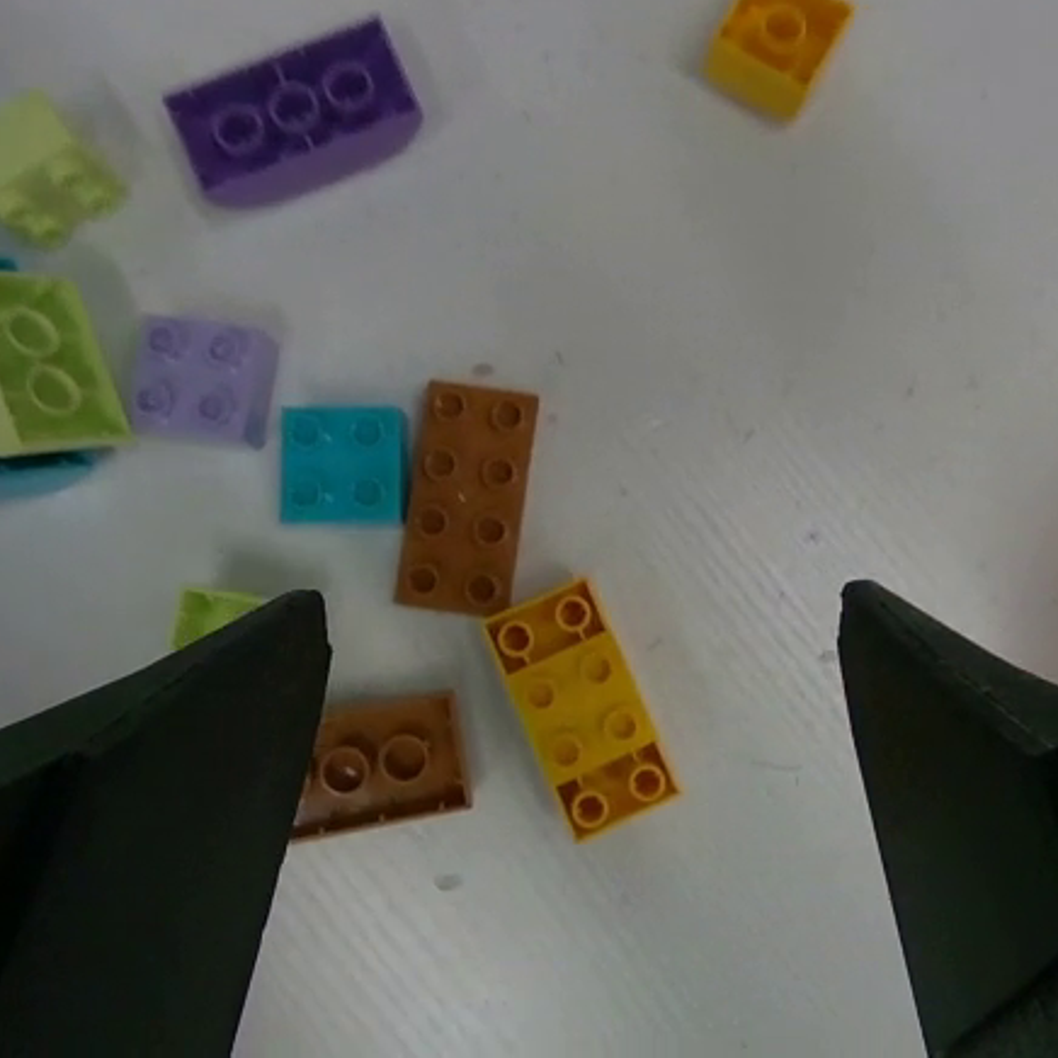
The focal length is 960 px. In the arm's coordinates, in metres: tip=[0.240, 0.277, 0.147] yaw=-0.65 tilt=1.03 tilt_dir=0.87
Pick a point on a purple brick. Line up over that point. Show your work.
Purple brick: at (311, 112)
Where the gripper would land: (563, 616)
Offset right in the picture ≈ -0.068 m
Offset up in the picture ≈ 0.136 m
Picture right, in the arm's axes = (cos(yaw), sin(yaw)) = (cos(-0.65), sin(-0.65)) = (0.796, -0.605)
Picture up, in the arm's axes = (-sin(yaw), cos(yaw)) = (0.605, 0.796)
Move = offset right * picture right + offset up * picture up = -0.068 * (0.796, -0.605) + 0.136 * (0.605, 0.796) = (0.028, 0.149) m
New position = tip + move = (0.240, 0.277) + (0.028, 0.149) = (0.268, 0.426) m
Length of the move = sqrt(0.028^2 + 0.149^2) = 0.152 m
Lined up before moving (within 0.02 m)? 0.152 >= 0.02, so no
